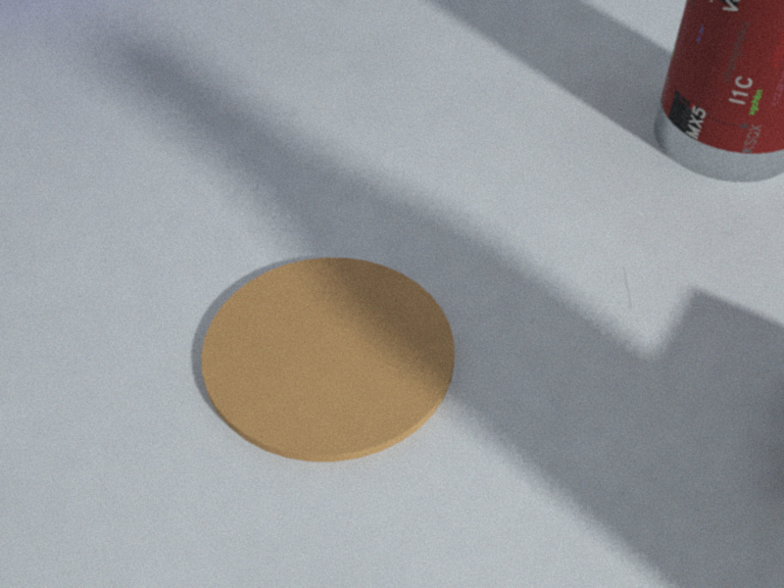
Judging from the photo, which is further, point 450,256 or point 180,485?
point 450,256

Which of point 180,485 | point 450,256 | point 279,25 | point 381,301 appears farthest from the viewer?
point 279,25

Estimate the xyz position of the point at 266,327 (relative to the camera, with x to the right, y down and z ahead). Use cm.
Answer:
(-4.4, 1.2, 31.7)

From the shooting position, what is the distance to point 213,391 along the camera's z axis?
0.30 metres

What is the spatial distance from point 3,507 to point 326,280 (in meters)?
0.13

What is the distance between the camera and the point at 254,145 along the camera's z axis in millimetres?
391

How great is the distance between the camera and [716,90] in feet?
1.15

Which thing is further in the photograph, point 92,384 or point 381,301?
point 381,301

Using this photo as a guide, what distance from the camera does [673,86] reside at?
0.37 m

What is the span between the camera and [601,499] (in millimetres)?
277

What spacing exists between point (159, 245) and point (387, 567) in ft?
0.52

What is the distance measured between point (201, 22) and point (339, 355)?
22.7 cm

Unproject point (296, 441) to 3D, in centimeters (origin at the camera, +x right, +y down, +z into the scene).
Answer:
(-3.0, 4.6, 28.6)

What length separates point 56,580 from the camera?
0.851ft

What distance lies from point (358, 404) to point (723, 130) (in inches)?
7.25

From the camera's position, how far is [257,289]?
0.33m

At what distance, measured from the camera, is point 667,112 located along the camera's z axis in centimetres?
37.9

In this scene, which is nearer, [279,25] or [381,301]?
[381,301]

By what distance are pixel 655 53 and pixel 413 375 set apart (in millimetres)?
229

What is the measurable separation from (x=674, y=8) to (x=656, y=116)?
100 mm

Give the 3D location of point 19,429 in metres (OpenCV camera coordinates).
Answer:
(-0.119, 0.043, 0.293)

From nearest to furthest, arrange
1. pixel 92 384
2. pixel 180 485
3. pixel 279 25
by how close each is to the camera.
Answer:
pixel 180 485
pixel 92 384
pixel 279 25

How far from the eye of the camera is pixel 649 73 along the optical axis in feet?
1.40
